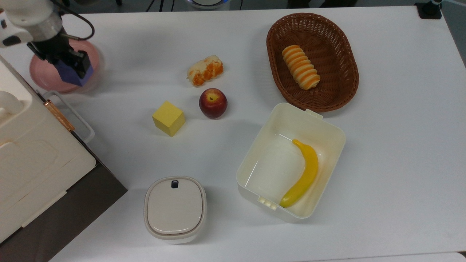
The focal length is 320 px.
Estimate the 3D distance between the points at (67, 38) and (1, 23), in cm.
12.3
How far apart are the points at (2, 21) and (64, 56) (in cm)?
13.6
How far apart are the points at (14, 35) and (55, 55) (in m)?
0.13
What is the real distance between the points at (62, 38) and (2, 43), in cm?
10.9
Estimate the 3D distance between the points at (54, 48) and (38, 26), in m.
0.08
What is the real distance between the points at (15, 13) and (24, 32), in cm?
4.5
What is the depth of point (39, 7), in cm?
60.7
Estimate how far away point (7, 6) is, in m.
0.57
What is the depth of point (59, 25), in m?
0.67
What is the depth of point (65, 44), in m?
0.72
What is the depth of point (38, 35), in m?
0.65
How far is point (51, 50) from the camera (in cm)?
69.9
